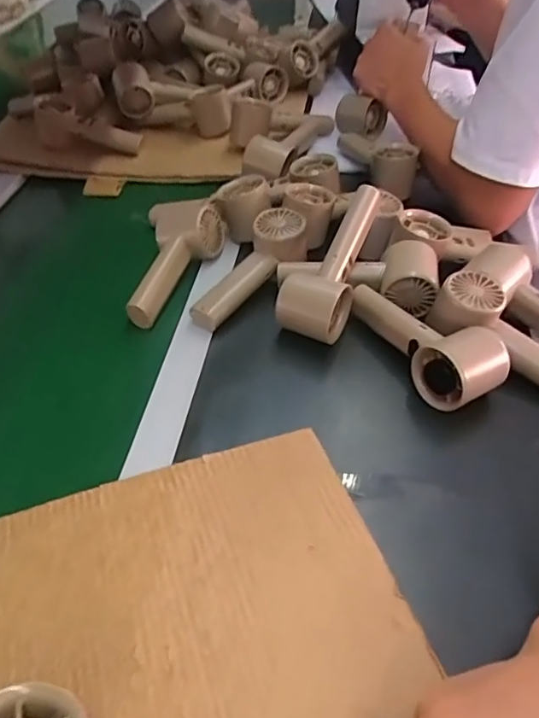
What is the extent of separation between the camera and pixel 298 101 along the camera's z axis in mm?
916

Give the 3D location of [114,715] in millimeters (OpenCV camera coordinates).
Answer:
(-88, 202, 296)

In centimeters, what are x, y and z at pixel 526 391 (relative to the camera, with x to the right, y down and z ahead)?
(22.2, 2.9, 48.2)

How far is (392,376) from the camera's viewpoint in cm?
49.2

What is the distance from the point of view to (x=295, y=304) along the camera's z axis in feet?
1.68

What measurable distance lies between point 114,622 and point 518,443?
1.081 feet

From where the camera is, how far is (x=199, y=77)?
0.88 m

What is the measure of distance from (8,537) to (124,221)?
409mm

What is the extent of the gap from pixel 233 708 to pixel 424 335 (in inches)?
12.63

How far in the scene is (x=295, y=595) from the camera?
35.1 centimetres

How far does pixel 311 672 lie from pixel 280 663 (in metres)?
0.02

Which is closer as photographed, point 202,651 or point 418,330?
point 202,651

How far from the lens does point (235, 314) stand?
0.55 meters

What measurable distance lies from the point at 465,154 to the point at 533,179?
8.0 cm

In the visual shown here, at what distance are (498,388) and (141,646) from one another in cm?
35.1

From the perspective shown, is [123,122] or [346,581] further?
[123,122]

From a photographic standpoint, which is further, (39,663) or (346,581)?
(346,581)

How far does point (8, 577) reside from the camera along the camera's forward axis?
13.95 inches

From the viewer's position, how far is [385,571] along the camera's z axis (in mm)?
363

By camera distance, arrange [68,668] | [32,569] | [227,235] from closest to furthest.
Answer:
[68,668] < [32,569] < [227,235]

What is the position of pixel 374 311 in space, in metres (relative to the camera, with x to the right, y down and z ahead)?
(0.096, -0.043, 0.511)

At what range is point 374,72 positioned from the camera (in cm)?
72.6

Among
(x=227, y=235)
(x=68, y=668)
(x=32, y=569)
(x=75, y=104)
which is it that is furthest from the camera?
(x=75, y=104)
